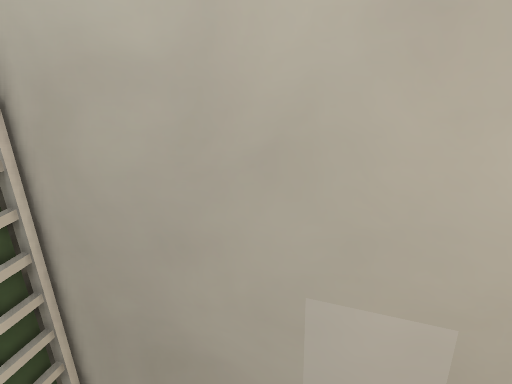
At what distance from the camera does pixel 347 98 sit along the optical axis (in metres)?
0.47

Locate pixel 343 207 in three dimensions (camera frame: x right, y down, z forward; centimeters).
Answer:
(11.5, 2.0, 52.2)

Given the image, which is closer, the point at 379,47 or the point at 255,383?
the point at 379,47

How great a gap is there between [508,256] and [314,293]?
25.6 cm

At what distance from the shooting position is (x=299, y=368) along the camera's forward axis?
2.185 feet

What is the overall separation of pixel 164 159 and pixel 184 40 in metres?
0.17

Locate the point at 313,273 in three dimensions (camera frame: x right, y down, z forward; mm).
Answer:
(84, 119, 580)

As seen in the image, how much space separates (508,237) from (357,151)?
199 mm

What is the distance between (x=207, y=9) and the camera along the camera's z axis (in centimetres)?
48.4

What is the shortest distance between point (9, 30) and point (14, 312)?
1.648 feet

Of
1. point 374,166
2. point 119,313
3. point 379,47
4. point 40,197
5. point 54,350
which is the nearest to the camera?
point 379,47

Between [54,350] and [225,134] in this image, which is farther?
[54,350]

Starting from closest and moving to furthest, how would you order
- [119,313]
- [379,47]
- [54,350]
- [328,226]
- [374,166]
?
[379,47] < [374,166] < [328,226] < [119,313] < [54,350]

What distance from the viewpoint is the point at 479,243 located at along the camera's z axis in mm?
477

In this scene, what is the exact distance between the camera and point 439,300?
52.5cm

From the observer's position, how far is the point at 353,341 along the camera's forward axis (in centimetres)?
60.3

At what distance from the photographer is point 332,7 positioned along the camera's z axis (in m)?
0.43

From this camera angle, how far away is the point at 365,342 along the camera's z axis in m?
0.60

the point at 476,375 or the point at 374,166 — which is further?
the point at 476,375

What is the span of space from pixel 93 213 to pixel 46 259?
197 mm

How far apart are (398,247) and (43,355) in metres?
0.78

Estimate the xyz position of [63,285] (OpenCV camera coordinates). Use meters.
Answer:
(-0.395, 0.192, 0.815)

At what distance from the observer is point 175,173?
0.60 m
